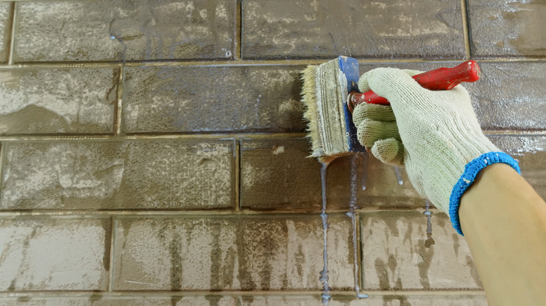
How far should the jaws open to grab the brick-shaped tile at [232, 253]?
3.2 inches
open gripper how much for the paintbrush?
4.0 inches
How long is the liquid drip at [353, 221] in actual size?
6.3 inches
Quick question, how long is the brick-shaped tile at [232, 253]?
10.1 inches
